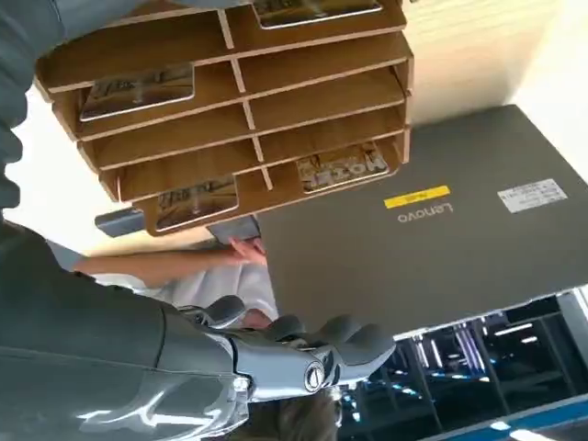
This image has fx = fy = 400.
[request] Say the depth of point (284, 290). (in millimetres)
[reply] Roughly 392 mm.
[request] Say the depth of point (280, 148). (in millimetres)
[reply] Roughly 266 mm.
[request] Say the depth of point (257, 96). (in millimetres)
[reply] Roughly 228 mm.
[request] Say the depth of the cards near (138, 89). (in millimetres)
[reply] Roughly 198 mm.
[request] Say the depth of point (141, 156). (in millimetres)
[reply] Roughly 242 mm.
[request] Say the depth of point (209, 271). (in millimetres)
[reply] Roughly 719 mm.
